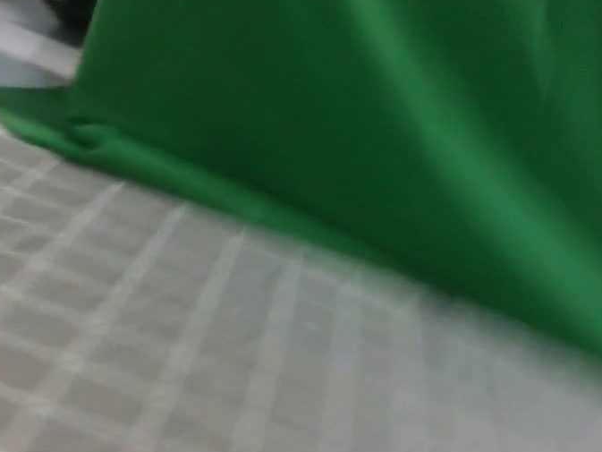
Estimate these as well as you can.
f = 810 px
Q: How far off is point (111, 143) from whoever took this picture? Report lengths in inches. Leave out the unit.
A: 23.1
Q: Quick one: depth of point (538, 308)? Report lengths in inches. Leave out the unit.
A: 22.8
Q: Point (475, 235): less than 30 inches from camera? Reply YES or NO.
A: YES
